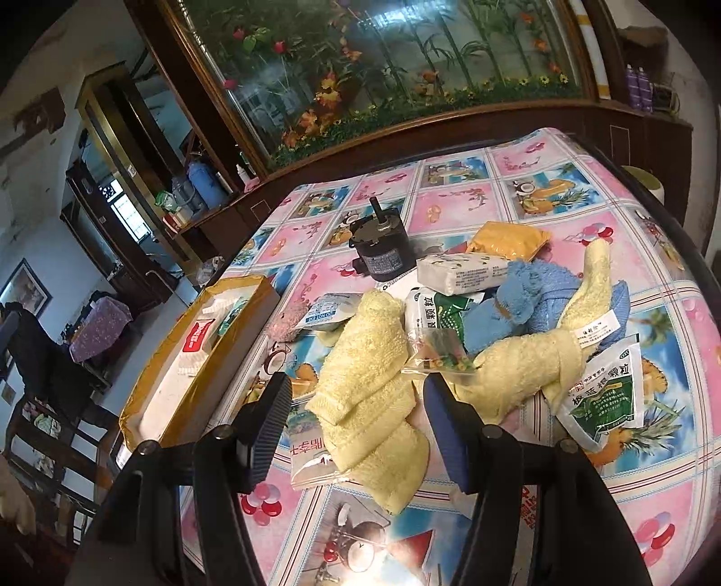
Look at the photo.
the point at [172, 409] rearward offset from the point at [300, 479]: 0.139 m
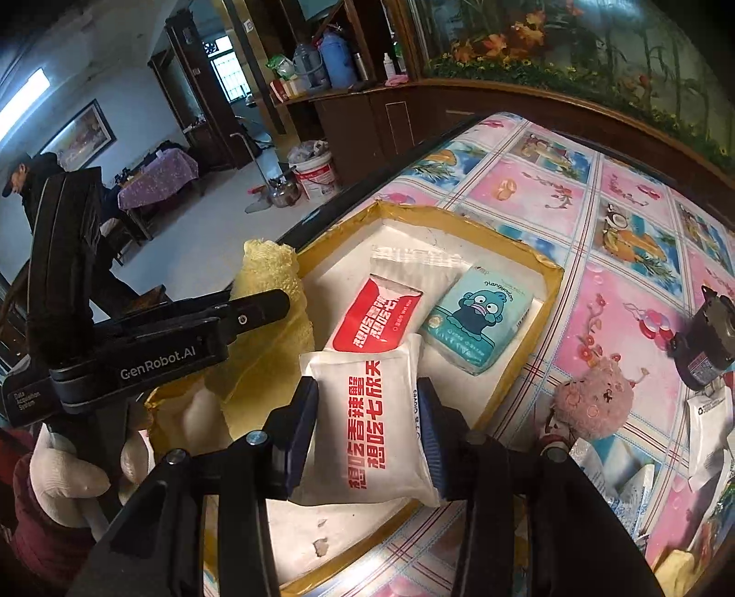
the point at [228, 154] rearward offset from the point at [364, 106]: 1.712 m
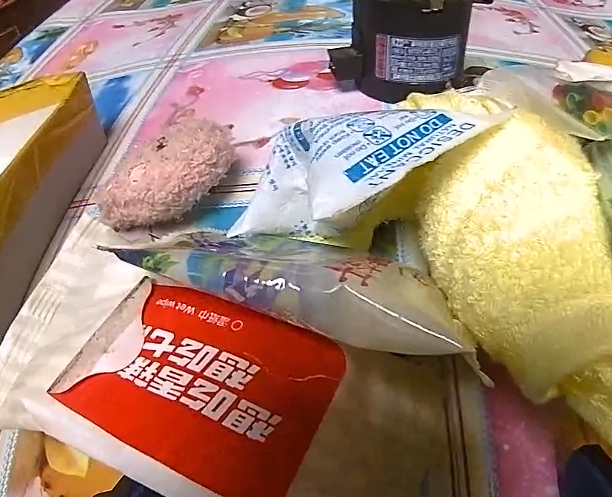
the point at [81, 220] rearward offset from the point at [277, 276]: 0.085 m
